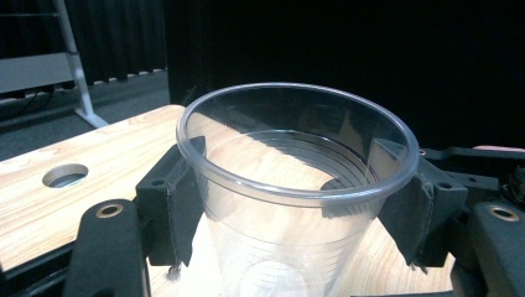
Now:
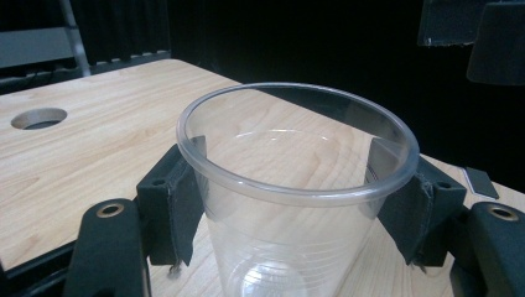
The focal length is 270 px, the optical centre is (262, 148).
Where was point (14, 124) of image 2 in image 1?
[44, 181]
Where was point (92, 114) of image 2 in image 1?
[110, 169]
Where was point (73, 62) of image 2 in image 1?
[72, 84]
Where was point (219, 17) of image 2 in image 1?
[215, 45]
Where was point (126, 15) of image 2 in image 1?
[124, 37]
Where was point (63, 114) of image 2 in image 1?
[85, 169]
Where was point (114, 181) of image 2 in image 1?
hidden
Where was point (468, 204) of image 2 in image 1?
hidden
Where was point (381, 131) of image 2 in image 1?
on the gripper
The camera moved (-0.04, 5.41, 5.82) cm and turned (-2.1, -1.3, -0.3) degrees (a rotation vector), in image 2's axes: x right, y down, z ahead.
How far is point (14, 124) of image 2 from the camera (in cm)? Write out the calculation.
In image 1: (44, 181)
Lens distortion: small
With the camera's turn undone = (44, 181) rotated by (2.1, 1.3, 0.3) degrees = (55, 169)
Disparity in y = 169 − 124 = 45 px
Pixels from centre = 169 − 148 = 21 px
Depth = (focal length × move down − pixels from centre × move ahead) / disparity = (270 × 5.41 − 21 × 5.82) / 45 = (1460.7 − 122.22) / 45 = 1338.48 / 45 = 29.7 cm
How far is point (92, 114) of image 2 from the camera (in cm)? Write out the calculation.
In image 1: (110, 169)
Lens distortion: small
With the camera's turn undone = (110, 169) rotated by (2.1, 1.3, 0.3) degrees = (118, 158)
Disparity in y = 158 − 114 = 44 px
Pixels from centre = 158 − 148 = 10 px
Depth = (focal length × move down − pixels from centre × move ahead) / disparity = (270 × 5.41 − 10 × 5.82) / 44 = (1460.7 − 58.2) / 44 = 1402.5 / 44 = 31.9 cm
